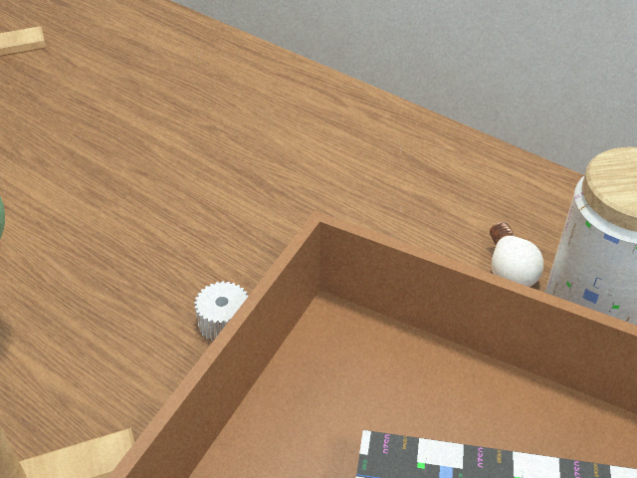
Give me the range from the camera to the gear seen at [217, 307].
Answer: 22.6 inches
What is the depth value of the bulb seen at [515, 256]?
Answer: 23.3 inches
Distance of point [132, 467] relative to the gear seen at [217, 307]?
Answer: 6.5 inches
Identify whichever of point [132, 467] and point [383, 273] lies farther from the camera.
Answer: Point [383, 273]
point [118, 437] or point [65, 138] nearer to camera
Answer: Point [118, 437]
